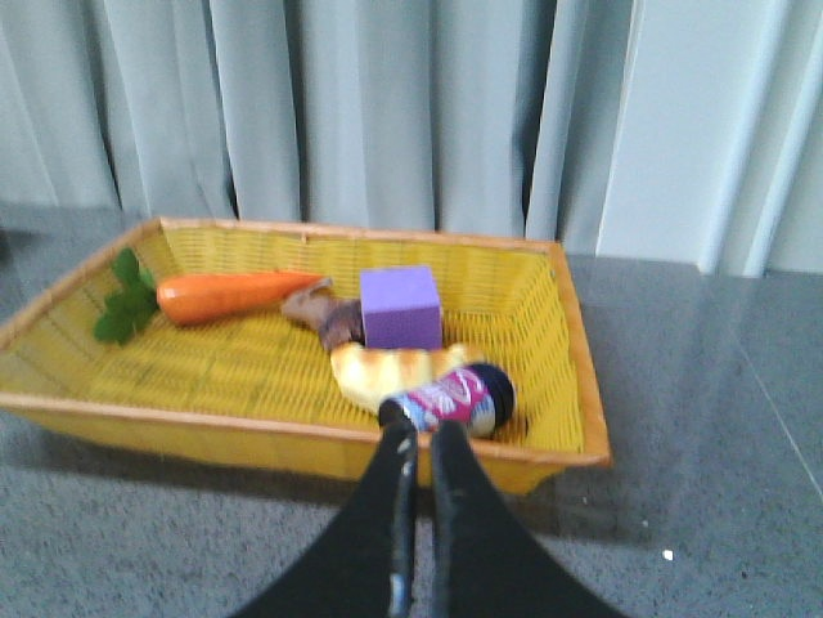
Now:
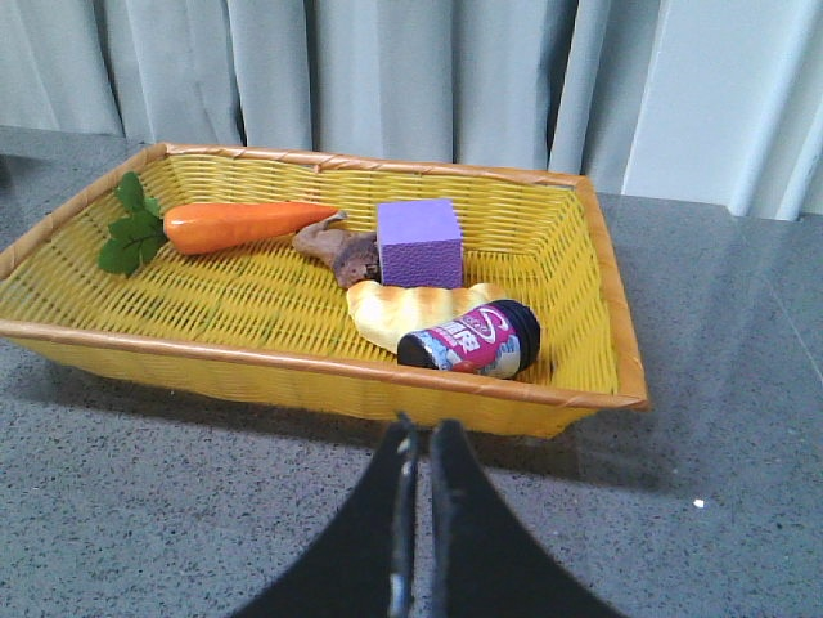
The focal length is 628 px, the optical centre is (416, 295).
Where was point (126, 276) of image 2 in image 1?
[121, 346]
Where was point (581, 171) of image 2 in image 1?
[557, 232]
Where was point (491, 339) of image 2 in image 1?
[467, 401]
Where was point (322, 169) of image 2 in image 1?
[308, 240]
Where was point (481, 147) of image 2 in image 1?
[461, 214]
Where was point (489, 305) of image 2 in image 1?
[465, 368]
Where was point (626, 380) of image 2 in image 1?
[591, 438]
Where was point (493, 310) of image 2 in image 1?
[468, 373]
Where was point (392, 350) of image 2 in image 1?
[374, 412]
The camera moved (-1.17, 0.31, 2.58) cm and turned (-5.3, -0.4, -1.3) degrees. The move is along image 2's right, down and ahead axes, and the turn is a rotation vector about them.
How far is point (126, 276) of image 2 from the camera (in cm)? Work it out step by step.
In image 1: (121, 346)
Lens distortion: small
Without the rotation = (121, 346) rotated by (5.3, 0.4, 1.3) degrees = (127, 281)
Disparity in y = 281 - 276 = 5 px, too small to triangulate
Depth by eye: about 48.6 cm
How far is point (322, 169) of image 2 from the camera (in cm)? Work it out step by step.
In image 1: (308, 240)
Lens distortion: small
Without the rotation = (308, 240) rotated by (5.3, 0.4, 1.3) degrees = (313, 178)
Disparity in x = 313 - 322 = -9 px, too small to triangulate
Depth by eye: about 56.0 cm
